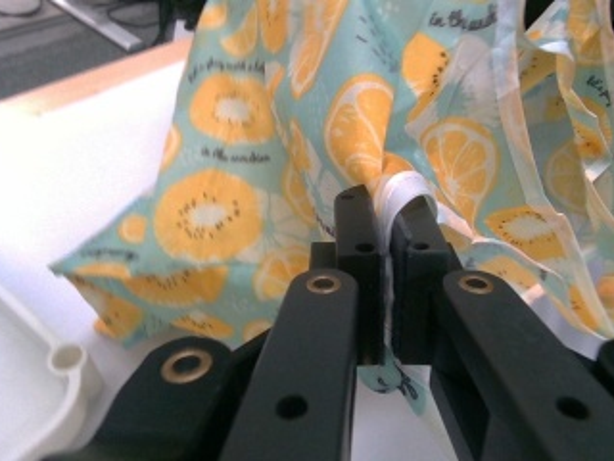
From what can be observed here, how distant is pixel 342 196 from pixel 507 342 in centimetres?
6.2

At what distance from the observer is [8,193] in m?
0.315

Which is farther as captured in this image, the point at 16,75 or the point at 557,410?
the point at 16,75

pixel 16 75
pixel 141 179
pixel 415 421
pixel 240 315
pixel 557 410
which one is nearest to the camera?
pixel 557 410

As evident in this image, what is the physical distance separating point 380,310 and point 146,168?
1.007 ft

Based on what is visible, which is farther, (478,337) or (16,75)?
(16,75)

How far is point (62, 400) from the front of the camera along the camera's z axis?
23.2 cm

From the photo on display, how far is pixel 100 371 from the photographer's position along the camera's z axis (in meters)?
0.245

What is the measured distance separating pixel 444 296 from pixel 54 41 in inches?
73.25

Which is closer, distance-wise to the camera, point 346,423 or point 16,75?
point 346,423

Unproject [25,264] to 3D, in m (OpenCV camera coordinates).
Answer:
(-0.178, 0.021, 0.282)

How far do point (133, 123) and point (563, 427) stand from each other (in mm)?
399

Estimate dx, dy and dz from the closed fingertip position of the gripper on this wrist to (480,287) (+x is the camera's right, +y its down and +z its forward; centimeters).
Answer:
(1.7, 1.5, -3.1)

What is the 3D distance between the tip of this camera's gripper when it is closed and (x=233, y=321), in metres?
0.125

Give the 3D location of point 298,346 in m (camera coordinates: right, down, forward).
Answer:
(-0.001, 0.017, 0.062)

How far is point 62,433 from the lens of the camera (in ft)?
0.661

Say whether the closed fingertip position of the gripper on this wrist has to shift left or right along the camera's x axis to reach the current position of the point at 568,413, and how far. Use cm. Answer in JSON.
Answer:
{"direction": "right", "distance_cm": 1.8}

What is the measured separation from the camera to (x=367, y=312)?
88 millimetres

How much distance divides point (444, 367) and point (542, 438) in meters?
0.034

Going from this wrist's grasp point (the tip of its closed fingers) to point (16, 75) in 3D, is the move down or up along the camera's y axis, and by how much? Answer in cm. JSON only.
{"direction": "up", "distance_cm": 48.3}

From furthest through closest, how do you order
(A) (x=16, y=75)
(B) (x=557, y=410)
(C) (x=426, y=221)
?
(A) (x=16, y=75) → (C) (x=426, y=221) → (B) (x=557, y=410)

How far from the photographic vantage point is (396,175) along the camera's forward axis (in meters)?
0.111

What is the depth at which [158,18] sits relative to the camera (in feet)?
5.845

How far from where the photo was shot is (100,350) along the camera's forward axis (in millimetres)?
254

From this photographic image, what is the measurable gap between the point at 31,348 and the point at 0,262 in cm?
6.9

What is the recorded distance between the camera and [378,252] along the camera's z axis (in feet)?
0.280

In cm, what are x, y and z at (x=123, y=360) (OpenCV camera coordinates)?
(-10.5, 7.5, 25.2)
